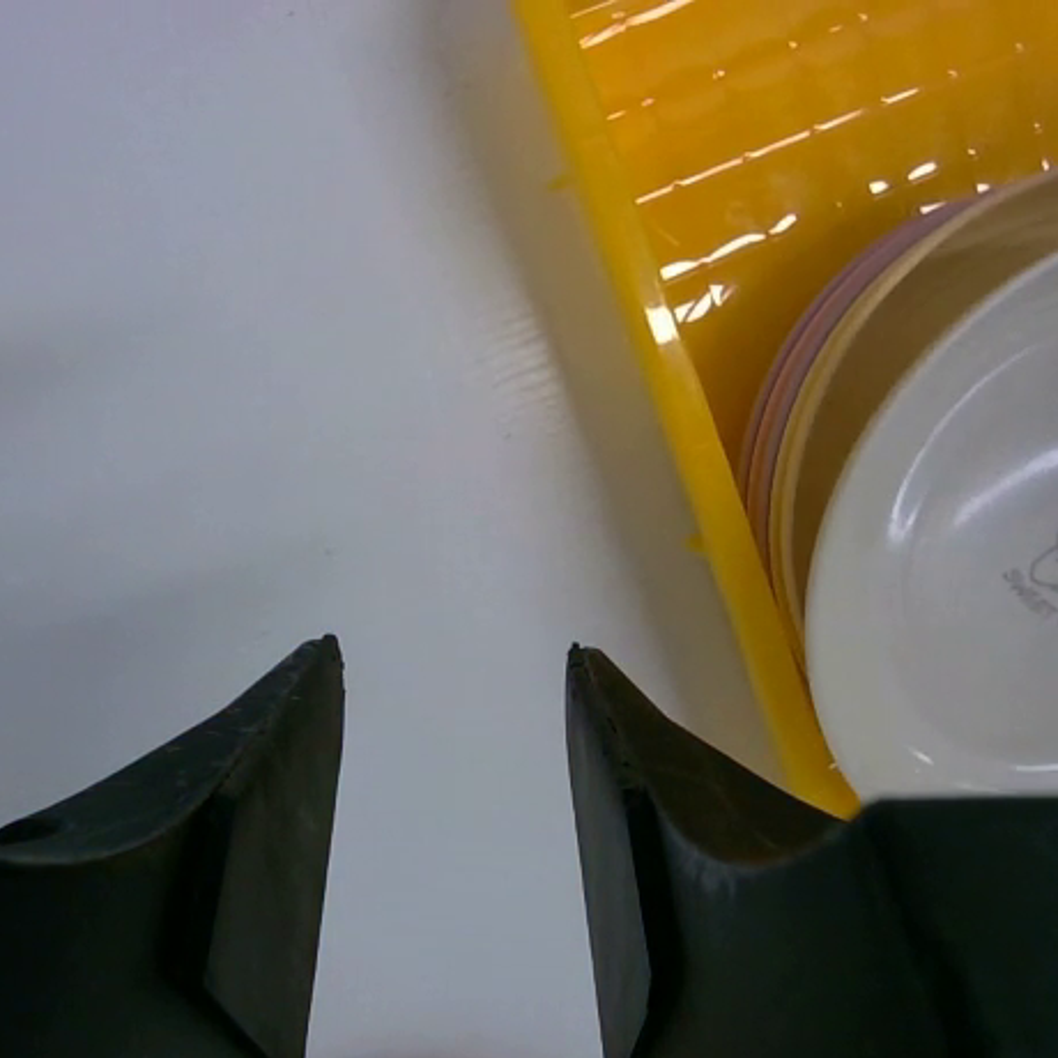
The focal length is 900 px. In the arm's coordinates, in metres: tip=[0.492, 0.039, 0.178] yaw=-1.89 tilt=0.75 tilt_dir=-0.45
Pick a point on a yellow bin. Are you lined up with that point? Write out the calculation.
Yellow bin: at (750, 139)
Spot straight below the gripper: (425, 547)
Offset right in the picture: about 0.109 m
Offset up in the picture: about 0.133 m
Picture right, in the arm's axes = (cos(yaw), sin(yaw)) = (cos(-1.89), sin(-1.89)) = (-0.314, -0.949)
Picture up, in the arm's axes = (-sin(yaw), cos(yaw)) = (0.949, -0.314)
Move = offset right * picture right + offset up * picture up = 0.109 * (-0.314, -0.949) + 0.133 * (0.949, -0.314) = (0.092, -0.145) m
Target = tip + move = (0.492, 0.039) + (0.092, -0.145) = (0.584, -0.106) m
Length of the move = sqrt(0.092^2 + (-0.145)^2) = 0.172 m
Lined up (within 0.02 m)? 0.172 >= 0.02, so no
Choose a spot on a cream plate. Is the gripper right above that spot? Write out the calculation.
Cream plate: at (1022, 592)
Spot straight below the gripper: (425, 547)
Offset right in the picture: about 0.184 m
Offset up in the picture: about -0.013 m
Picture right, in the arm's axes = (cos(yaw), sin(yaw)) = (cos(-1.89), sin(-1.89)) = (-0.314, -0.949)
Picture up, in the arm's axes = (-sin(yaw), cos(yaw)) = (0.949, -0.314)
Move = offset right * picture right + offset up * picture up = 0.184 * (-0.314, -0.949) + (-0.013) * (0.949, -0.314) = (-0.070, -0.171) m
Target = tip + move = (0.492, 0.039) + (-0.070, -0.171) = (0.422, -0.132) m
Length of the move = sqrt((-0.070)^2 + (-0.171)^2) = 0.185 m
Lined up (within 0.02 m)? 0.185 >= 0.02, so no
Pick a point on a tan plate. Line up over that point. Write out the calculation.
Tan plate: at (1022, 224)
Spot straight below the gripper: (425, 547)
Offset right in the picture: about 0.161 m
Offset up in the picture: about 0.093 m
Picture right, in the arm's axes = (cos(yaw), sin(yaw)) = (cos(-1.89), sin(-1.89)) = (-0.314, -0.949)
Picture up, in the arm's axes = (-sin(yaw), cos(yaw)) = (0.949, -0.314)
Move = offset right * picture right + offset up * picture up = 0.161 * (-0.314, -0.949) + 0.093 * (0.949, -0.314) = (0.038, -0.182) m
Target = tip + move = (0.492, 0.039) + (0.038, -0.182) = (0.530, -0.143) m
Length of the move = sqrt(0.038^2 + (-0.182)^2) = 0.186 m
Lined up before the move (within 0.02 m)? 0.186 >= 0.02, so no
